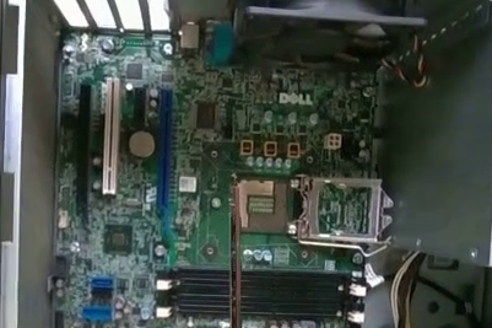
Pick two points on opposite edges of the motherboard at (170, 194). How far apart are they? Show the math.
Actual size ~ 24.7 cm
Edge pixels: (57, 190), (380, 204)
Apparent size = sqrt((380 - 57)**2 + (204 - 190)**2) = 323 px
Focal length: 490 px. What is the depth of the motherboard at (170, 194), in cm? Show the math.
Depth = focal length * actual size / apparent size = 490 * 24.7 / 323 = 37.5 cm
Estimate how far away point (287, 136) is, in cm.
38.1
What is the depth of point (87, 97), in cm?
36.4
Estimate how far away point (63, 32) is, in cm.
36.8
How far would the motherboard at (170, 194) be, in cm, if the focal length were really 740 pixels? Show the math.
Depth = focal length * actual size / apparent size = 740 * 24.7 / 323 = 56.6 cm
